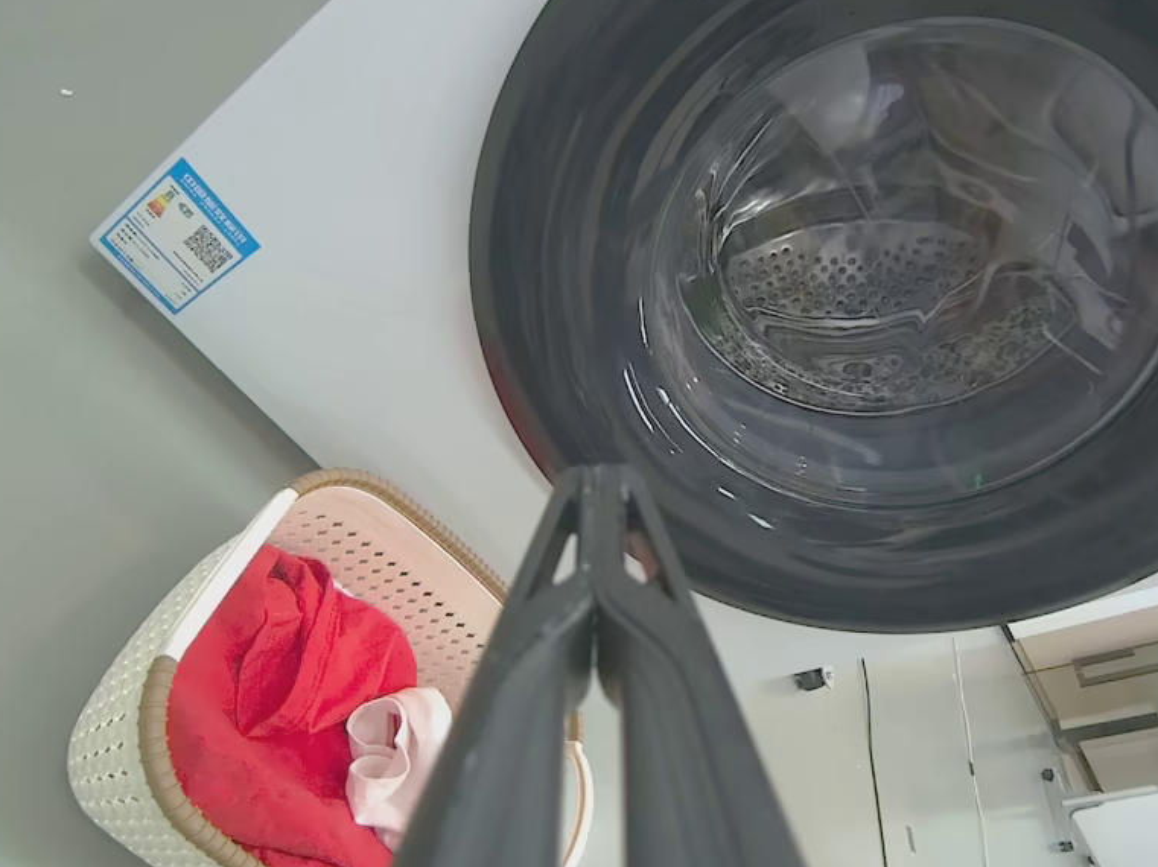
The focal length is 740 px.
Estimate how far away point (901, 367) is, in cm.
50.0
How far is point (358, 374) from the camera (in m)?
0.526
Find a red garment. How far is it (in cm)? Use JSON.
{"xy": [300, 653], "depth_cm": 47.1}
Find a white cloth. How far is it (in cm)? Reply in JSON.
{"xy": [400, 724], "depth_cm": 50.9}
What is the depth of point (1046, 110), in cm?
36.1
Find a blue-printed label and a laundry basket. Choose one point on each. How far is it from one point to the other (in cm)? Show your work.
Blue-printed label: pixel (178, 238), depth ≈ 49.4 cm
Laundry basket: pixel (340, 519), depth ≈ 48.7 cm
Offset across the image ≈ 22.1 cm
Depth offset = 49.4 − 48.7 = 0.7 cm
Total distance = √(offset across the image² + depth offset²) = √(22.1² + 0.7²) = 22.1 cm
